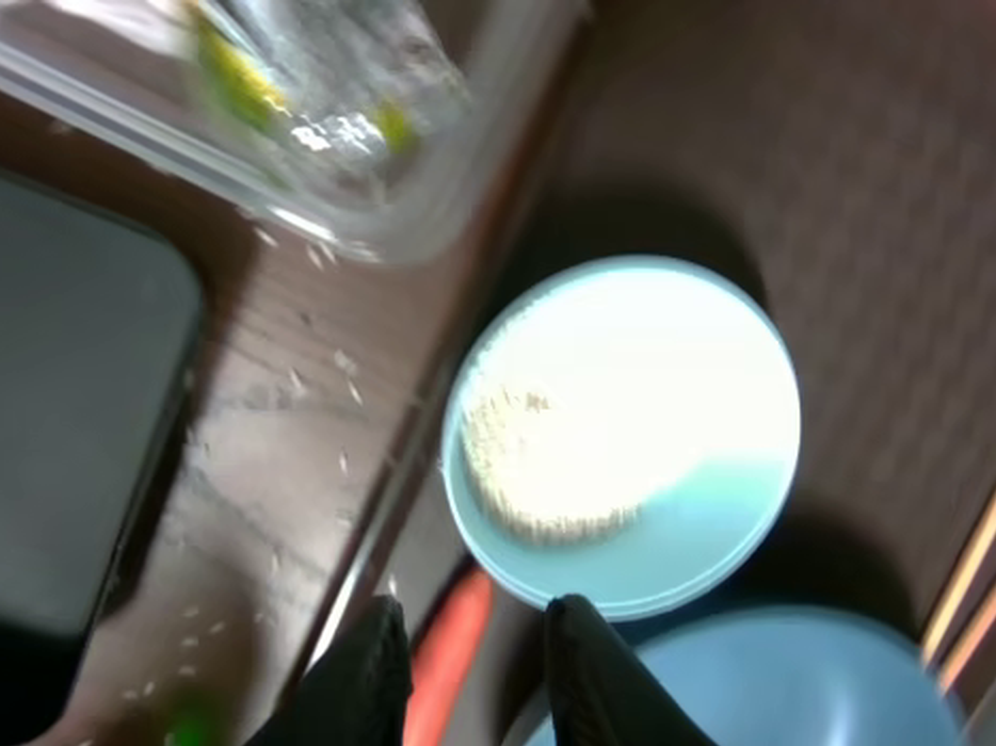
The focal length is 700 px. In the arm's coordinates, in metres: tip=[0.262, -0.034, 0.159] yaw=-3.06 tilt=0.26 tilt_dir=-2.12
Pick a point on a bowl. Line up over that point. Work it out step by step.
Bowl: pixel (800, 683)
Spot straight below the gripper: (404, 364)
Offset right in the picture ≈ 0.174 m
Offset up in the picture ≈ -0.150 m
Picture right, in the arm's axes = (cos(yaw), sin(yaw)) = (cos(-3.06), sin(-3.06)) = (-0.997, -0.082)
Picture up, in the arm's axes = (-sin(yaw), cos(yaw)) = (0.082, -0.997)
Move = offset right × picture right + offset up × picture up = 0.174 × (-0.997, -0.082) + (-0.150) × (0.082, -0.997) = (-0.186, 0.135) m
New position = tip + move = (0.262, -0.034) + (-0.186, 0.135) = (0.076, 0.101) m
Distance to move = √((-0.186)² + 0.135²) = 0.230 m
Lined up already (within 0.02 m)? 0.230 ≥ 0.02, so no
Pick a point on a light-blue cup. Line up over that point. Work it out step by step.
Light-blue cup: pixel (645, 568)
Spot straight below the gripper: (404, 364)
Offset right in the picture ≈ 0.084 m
Offset up in the picture ≈ -0.071 m
Picture right, in the arm's axes = (cos(yaw), sin(yaw)) = (cos(-3.06), sin(-3.06)) = (-0.997, -0.082)
Picture up, in the arm's axes = (-sin(yaw), cos(yaw)) = (0.082, -0.997)
Move = offset right × picture right + offset up × picture up = 0.084 × (-0.997, -0.082) + (-0.071) × (0.082, -0.997) = (-0.090, 0.064) m
New position = tip + move = (0.262, -0.034) + (-0.090, 0.064) = (0.172, 0.030) m
Distance to move = √((-0.090)² + 0.064²) = 0.110 m
Lined up already (within 0.02 m)? 0.110 ≥ 0.02, so no
